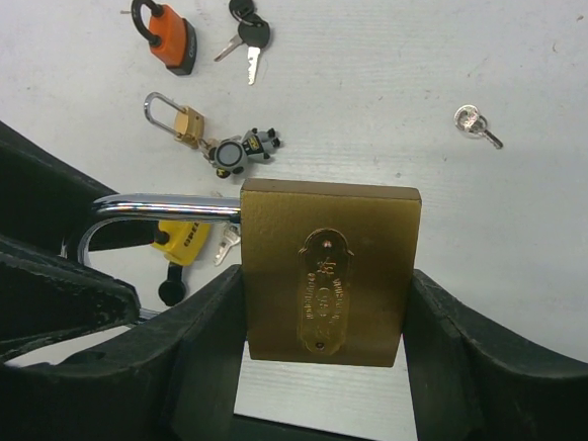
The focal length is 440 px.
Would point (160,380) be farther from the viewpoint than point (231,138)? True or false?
false
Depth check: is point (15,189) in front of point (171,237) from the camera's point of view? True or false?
true
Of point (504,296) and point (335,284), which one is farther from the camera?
Given point (335,284) and point (504,296), the farther one from the lens is point (504,296).
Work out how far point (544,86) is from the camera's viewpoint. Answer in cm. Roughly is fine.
By my estimate, point (544,86) is 32 cm from the camera.
